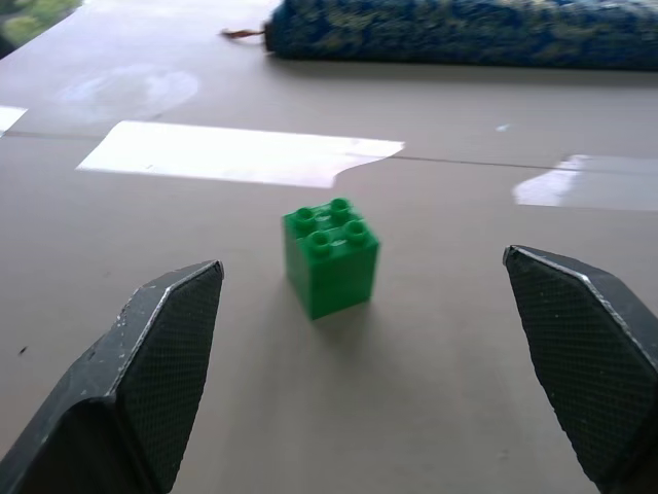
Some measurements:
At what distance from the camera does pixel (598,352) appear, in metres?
0.066 m
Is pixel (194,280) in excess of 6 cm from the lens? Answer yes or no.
yes
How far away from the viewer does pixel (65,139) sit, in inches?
11.1 in
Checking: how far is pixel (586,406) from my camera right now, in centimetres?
6.9 cm
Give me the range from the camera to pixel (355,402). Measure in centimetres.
14.3 cm
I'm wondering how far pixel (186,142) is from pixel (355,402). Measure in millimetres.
214 mm
